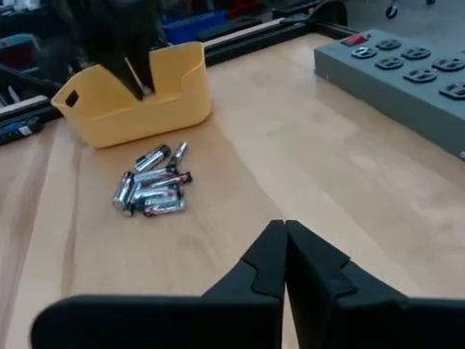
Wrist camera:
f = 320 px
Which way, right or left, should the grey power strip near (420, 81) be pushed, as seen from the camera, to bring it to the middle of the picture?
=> left
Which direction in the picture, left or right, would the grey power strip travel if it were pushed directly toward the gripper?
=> left
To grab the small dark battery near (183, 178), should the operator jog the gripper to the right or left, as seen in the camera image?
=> left
